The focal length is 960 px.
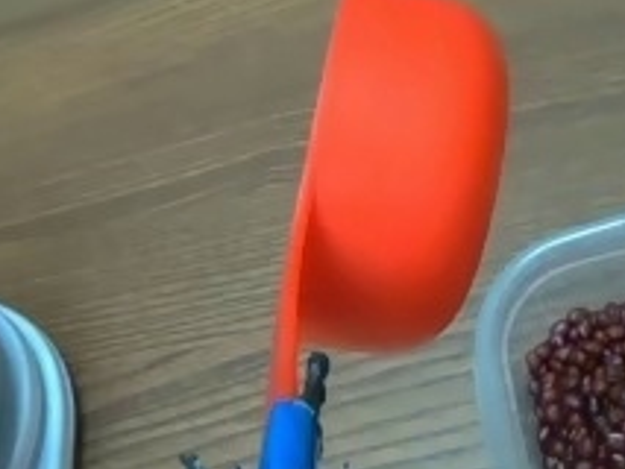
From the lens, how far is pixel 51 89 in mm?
556

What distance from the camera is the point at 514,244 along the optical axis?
408 mm

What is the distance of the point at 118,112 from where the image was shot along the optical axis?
527 mm

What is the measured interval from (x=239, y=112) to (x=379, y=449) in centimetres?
20.1

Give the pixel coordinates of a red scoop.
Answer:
(397, 203)

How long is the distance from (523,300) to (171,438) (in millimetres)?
171

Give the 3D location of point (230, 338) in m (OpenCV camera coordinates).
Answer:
(-0.036, 0.046, 0.427)

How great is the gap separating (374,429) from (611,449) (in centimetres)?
10.6

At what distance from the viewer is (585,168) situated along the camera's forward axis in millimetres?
417

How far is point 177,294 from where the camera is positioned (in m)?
0.449

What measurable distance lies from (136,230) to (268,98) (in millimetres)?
97

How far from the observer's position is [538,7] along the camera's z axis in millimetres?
473

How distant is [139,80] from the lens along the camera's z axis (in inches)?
21.13

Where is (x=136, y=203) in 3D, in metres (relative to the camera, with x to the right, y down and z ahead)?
(-0.090, -0.016, 0.488)

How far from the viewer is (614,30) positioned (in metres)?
0.451
